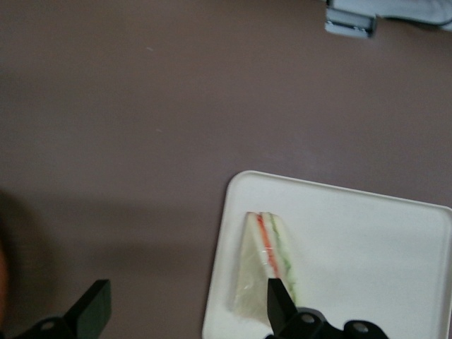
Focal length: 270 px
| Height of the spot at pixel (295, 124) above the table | 0.000 m |
